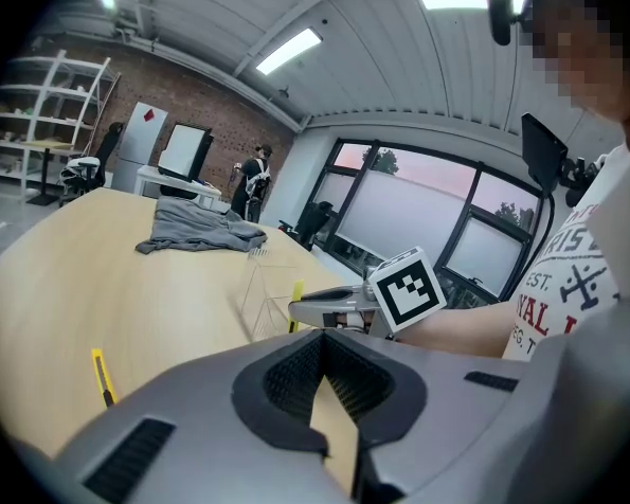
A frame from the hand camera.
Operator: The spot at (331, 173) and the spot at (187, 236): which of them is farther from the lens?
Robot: spot at (331, 173)
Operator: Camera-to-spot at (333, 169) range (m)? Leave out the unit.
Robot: 3.05
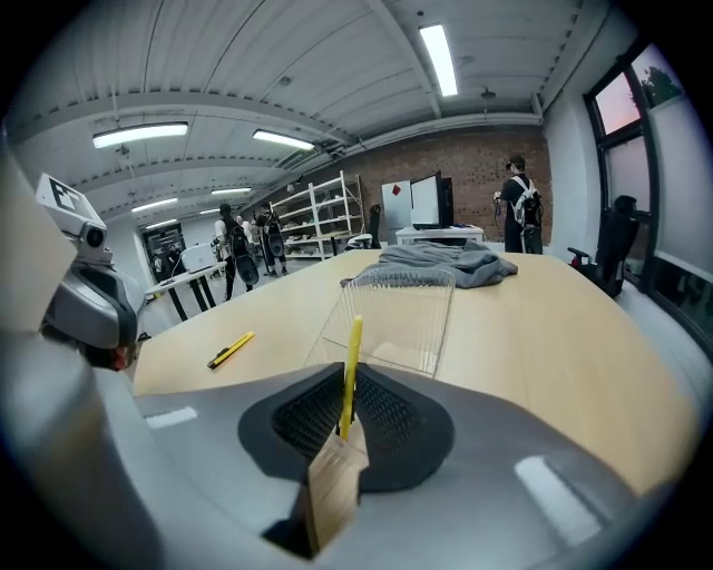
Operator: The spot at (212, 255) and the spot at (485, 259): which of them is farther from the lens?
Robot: spot at (212, 255)
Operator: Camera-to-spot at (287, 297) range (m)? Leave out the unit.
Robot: 0.45
